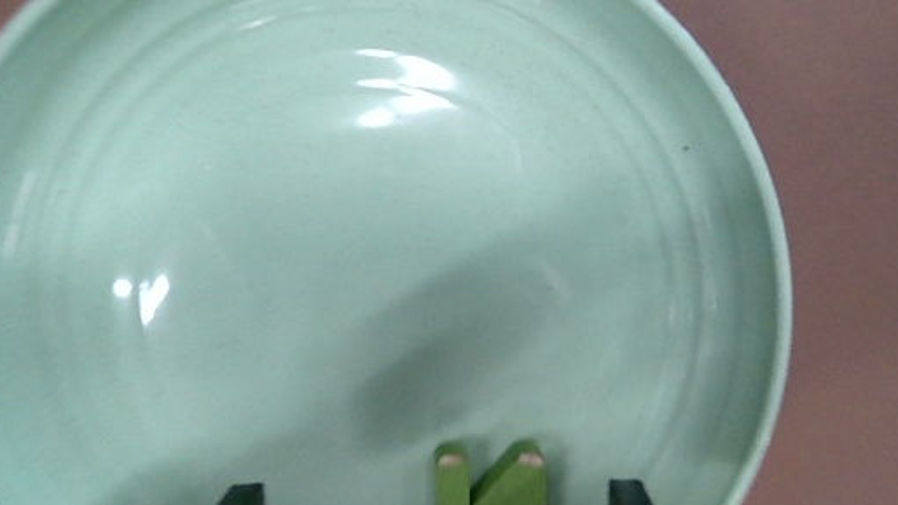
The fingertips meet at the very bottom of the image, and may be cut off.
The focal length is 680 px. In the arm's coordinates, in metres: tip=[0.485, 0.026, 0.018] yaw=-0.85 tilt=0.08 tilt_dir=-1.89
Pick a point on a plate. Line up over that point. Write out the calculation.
Plate: pixel (343, 177)
Where the gripper would land: (437, 470)
Gap right in the image: about -0.021 m
Gap up in the image: about 0.077 m
Image right, in the arm's axes = (cos(yaw), sin(yaw)) = (cos(-0.85), sin(-0.85)) = (0.660, -0.751)
Image up, in the arm's axes = (-sin(yaw), cos(yaw)) = (0.751, 0.660)
Move = gap right * image right + gap up * image up = -0.021 * (0.660, -0.751) + 0.077 * (0.751, 0.660) = (0.044, 0.067) m
New position = tip + move = (0.485, 0.026) + (0.044, 0.067) = (0.529, 0.093) m
Distance to move = sqrt(0.044^2 + 0.067^2) = 0.080 m
Lined up already (within 0.02 m)? 0.080 >= 0.02, so no
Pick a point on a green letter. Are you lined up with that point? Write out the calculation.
Green letter: pixel (509, 491)
Where the gripper would land: (437, 470)
Gap right in the image: about 0.019 m
Gap up in the image: about -0.007 m
Image right, in the arm's axes = (cos(yaw), sin(yaw)) = (cos(-0.85), sin(-0.85)) = (0.660, -0.751)
Image up, in the arm's axes = (-sin(yaw), cos(yaw)) = (0.751, 0.660)
Move = gap right * image right + gap up * image up = 0.019 * (0.660, -0.751) + (-0.007) * (0.751, 0.660) = (0.007, -0.019) m
New position = tip + move = (0.485, 0.026) + (0.007, -0.019) = (0.492, 0.007) m
Distance to move = sqrt(0.007^2 + (-0.019)^2) = 0.02025 m
Lined up (within 0.02 m)? 0.02025 >= 0.02, so no
